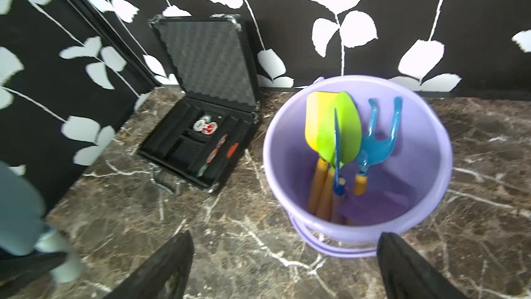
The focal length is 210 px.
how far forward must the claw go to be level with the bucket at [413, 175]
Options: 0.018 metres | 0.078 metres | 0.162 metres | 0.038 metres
0.162 metres
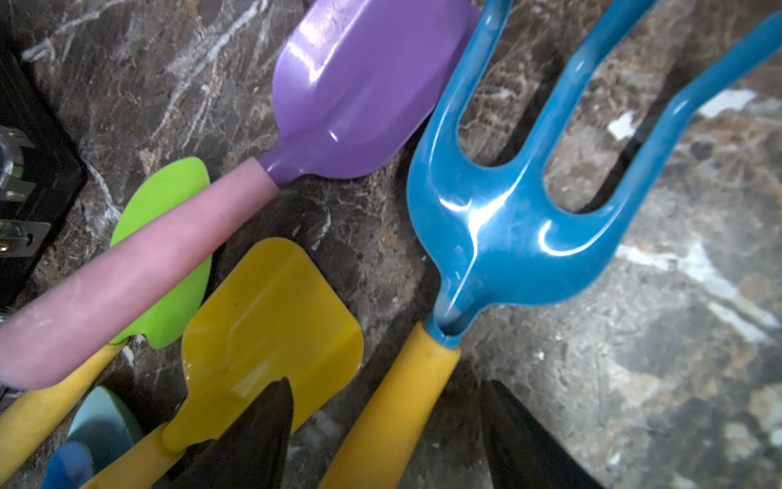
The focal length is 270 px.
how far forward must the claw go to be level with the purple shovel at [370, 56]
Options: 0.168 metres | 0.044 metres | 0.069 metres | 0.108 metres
0.069 metres
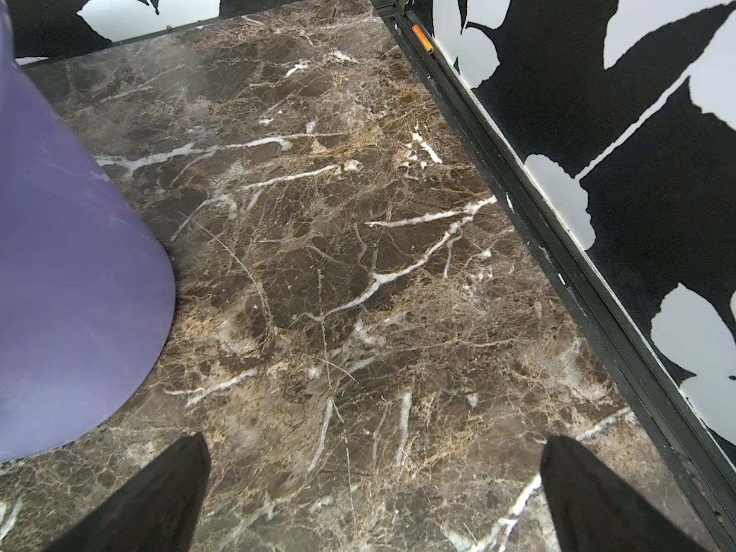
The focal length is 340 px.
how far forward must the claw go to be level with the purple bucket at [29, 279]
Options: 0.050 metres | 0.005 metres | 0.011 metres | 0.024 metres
0.050 metres
